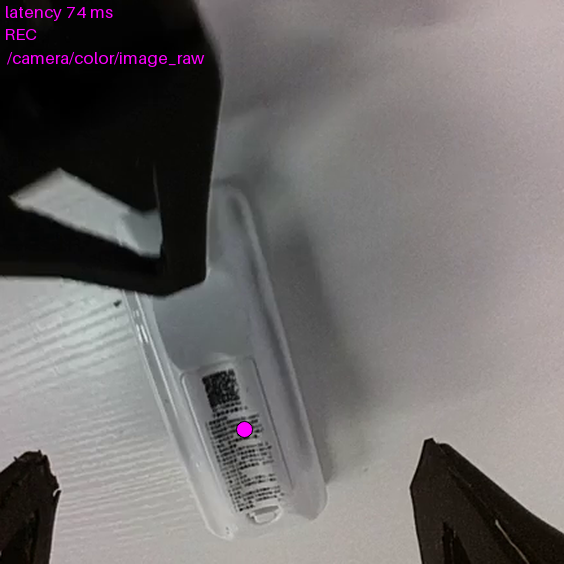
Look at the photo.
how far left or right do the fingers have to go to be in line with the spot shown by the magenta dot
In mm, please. 4 millimeters right
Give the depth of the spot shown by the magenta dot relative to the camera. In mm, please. 143 millimeters
